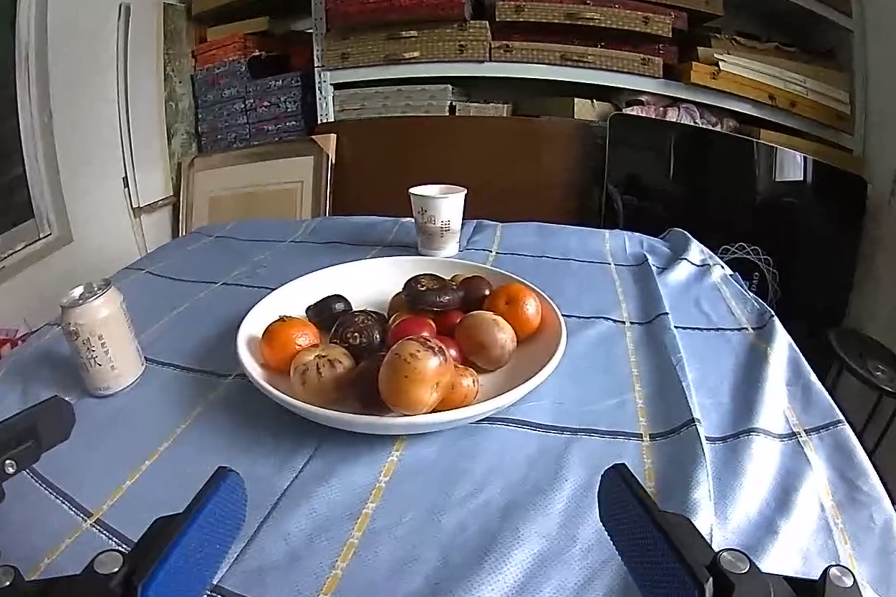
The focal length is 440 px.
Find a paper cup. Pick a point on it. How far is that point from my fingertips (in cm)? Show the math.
Where the fingertips would meet: pixel (428, 467), depth ≈ 12.9 cm
Paper cup: pixel (437, 220), depth ≈ 53.3 cm
Ahead = object depth - fingertip depth = 53.3 - 12.9 = 40.4 cm
Right of the fingertips ≈ 1.5 cm
Down from the fingertips ≈ -19.1 cm
Straight-line distance = √(ahead² + right² + down²) = √(40.4² + 1.5² + (-19.1)²) = 44.7 cm
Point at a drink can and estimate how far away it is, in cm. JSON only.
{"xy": [101, 337], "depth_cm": 29.1}
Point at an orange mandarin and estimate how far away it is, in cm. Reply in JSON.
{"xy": [288, 341], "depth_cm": 30.8}
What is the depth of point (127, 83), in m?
1.10
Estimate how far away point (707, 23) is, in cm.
99.8
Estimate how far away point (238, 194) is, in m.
1.42
